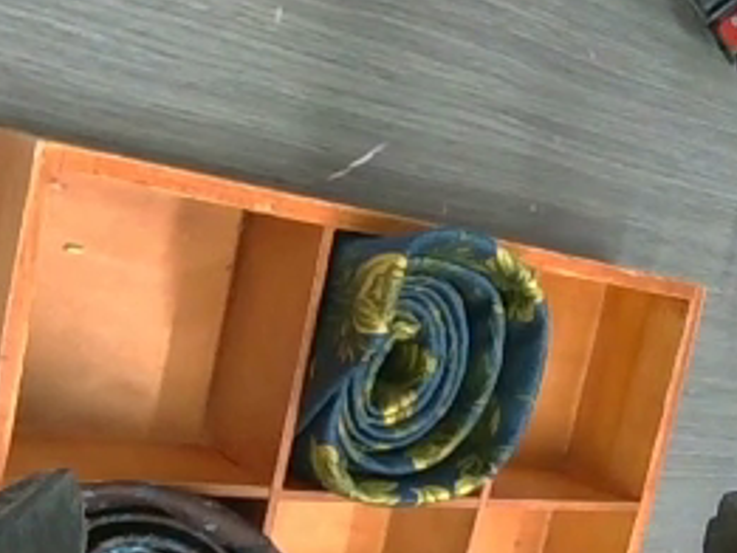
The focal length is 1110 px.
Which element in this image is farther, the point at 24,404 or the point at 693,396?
the point at 693,396

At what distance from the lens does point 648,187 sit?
1.523 feet

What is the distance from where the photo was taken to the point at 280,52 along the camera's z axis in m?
0.363

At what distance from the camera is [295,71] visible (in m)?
0.366

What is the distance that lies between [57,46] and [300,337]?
108 millimetres

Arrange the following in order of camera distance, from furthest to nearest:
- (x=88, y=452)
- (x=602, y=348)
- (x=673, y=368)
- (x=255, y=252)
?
(x=602, y=348), (x=673, y=368), (x=255, y=252), (x=88, y=452)

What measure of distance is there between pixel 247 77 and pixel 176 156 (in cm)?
3.4

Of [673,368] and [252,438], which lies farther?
[673,368]

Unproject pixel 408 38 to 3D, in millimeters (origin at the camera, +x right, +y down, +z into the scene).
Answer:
(14, -81, 388)

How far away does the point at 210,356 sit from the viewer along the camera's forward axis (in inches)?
14.24

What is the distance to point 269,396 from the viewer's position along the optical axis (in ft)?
1.110

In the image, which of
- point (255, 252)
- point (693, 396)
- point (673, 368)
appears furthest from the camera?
point (693, 396)

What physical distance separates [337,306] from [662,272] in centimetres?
20.6

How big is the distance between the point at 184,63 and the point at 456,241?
9.9 centimetres

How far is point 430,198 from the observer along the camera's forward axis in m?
0.404

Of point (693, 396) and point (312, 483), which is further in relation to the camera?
point (693, 396)

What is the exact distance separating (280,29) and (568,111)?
0.129m

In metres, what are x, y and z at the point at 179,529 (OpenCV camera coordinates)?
(-0.051, 0.069, 0.298)

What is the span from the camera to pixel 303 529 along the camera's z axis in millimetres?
392

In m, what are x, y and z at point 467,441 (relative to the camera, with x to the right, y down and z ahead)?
(0.034, 0.056, 0.371)

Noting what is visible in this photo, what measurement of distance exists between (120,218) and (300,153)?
0.219 ft

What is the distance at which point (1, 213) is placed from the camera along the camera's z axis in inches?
11.47

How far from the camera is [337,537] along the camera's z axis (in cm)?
40.1
